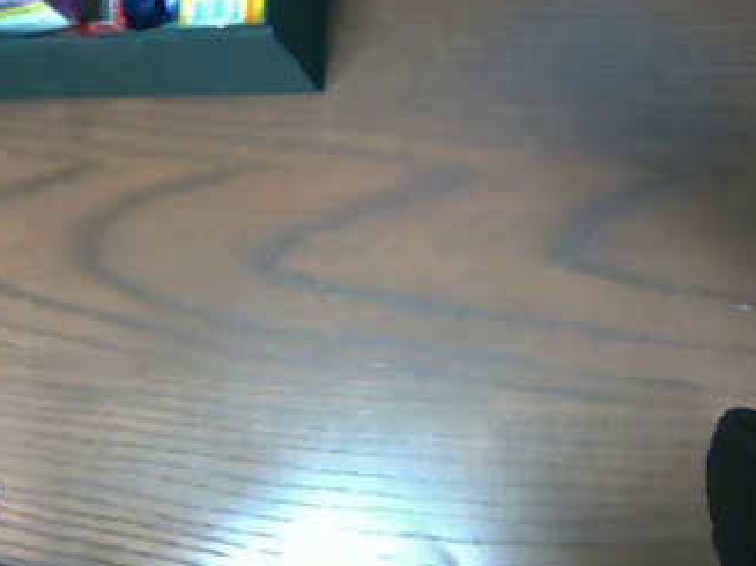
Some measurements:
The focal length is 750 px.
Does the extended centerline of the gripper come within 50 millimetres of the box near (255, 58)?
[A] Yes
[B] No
A
